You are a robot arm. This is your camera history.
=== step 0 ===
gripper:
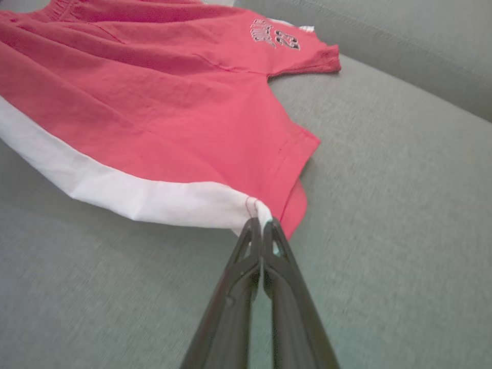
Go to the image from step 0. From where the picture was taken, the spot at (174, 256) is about 0.183 m away.
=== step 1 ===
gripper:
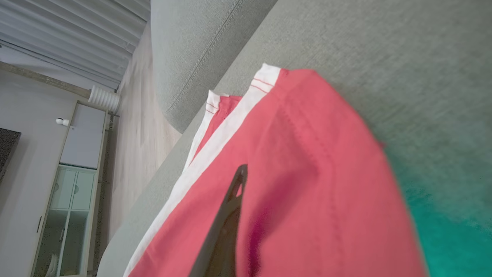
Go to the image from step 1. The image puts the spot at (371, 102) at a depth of 0.090 m.
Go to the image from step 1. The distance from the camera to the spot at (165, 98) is 0.450 m.
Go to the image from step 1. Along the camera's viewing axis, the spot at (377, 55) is 0.095 m out.
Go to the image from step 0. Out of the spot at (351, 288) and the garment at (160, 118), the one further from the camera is the garment at (160, 118).
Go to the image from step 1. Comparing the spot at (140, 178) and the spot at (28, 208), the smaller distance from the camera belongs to the spot at (140, 178).
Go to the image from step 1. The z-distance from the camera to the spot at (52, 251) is 1.476 m.
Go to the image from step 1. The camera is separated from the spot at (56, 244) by 1.518 m.
